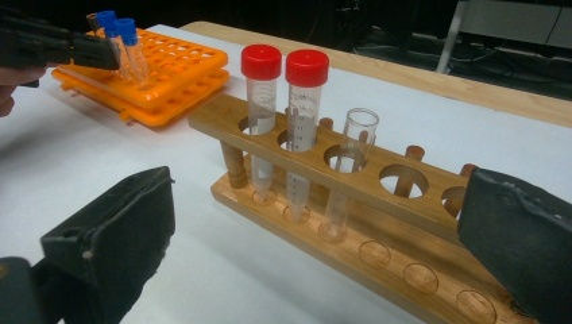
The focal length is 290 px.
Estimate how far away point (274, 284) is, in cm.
19.5
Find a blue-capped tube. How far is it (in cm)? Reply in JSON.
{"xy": [126, 29], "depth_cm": 25.7}
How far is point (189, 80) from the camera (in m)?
0.317
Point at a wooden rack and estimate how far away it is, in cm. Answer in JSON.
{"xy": [402, 254], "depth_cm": 18.9}
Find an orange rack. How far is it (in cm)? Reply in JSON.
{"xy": [188, 73], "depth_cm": 32.1}
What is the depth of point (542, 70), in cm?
156.0
